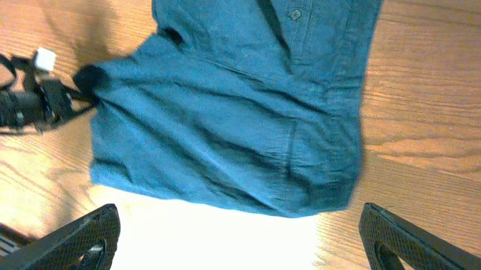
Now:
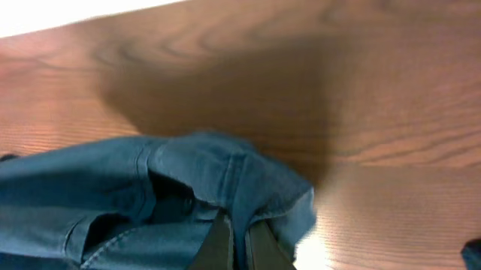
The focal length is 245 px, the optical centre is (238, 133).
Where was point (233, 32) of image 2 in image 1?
out of view
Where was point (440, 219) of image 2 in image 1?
[448, 232]
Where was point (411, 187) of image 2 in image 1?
[427, 193]
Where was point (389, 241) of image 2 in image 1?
hidden
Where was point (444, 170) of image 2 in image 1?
[471, 183]
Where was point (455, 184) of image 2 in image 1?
[478, 200]
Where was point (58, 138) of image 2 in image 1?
hidden
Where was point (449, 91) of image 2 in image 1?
out of view
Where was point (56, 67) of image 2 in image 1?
out of view
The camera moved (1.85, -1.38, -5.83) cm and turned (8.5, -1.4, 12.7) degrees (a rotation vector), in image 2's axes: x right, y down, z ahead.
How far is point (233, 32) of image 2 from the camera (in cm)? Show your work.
In image 1: out of view, so can't triangulate
Depth ≈ 48.1 cm
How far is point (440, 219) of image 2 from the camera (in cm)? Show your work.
In image 1: (448, 232)
Lens distortion: small
With the camera's turn undone = (448, 232) rotated by (-8.5, 1.4, -12.7) degrees = (494, 225)
Disparity in x = 494 − 440 = 54 px
Pixels from centre = 494 − 238 = 256 px
Depth = (focal length × move right − pixels from centre × move ahead) ÷ disparity = (245 × 1.85 − 256 × (-5.83)) ÷ 54 = (453.25 − (-1492.48)) ÷ 54 = 1945.73 ÷ 54 = 36.0 cm
